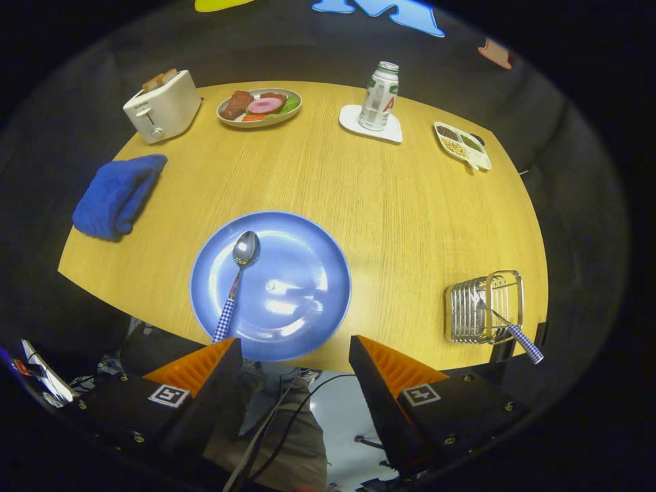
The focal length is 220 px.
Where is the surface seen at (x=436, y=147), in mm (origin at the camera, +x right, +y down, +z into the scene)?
(255, -256, 424)

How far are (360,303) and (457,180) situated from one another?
34.7 cm

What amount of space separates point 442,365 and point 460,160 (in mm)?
477

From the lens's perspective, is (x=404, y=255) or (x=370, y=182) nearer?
(x=404, y=255)

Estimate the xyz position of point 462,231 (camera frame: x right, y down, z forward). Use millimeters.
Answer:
(240, -31, 347)

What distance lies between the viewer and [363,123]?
0.415 metres

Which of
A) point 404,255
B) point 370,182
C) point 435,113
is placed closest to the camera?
point 404,255

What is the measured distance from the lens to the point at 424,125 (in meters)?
0.457

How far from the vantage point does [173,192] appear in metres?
0.330

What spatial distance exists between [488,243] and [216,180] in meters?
0.514

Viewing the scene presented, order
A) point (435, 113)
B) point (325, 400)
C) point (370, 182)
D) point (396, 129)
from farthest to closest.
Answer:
point (325, 400) → point (435, 113) → point (396, 129) → point (370, 182)

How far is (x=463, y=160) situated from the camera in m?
0.420

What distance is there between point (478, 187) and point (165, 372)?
0.569 metres

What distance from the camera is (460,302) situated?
10.66 inches

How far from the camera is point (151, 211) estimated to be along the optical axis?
0.313m

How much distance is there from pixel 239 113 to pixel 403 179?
401 millimetres

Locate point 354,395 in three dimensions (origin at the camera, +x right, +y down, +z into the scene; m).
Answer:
(0.155, 0.807, 0.837)

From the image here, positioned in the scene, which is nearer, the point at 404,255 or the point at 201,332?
the point at 201,332

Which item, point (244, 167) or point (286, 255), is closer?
point (286, 255)

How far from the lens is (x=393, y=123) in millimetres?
434

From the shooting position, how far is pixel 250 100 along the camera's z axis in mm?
420

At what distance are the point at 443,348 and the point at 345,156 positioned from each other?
0.404 meters

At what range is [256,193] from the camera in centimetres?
33.9
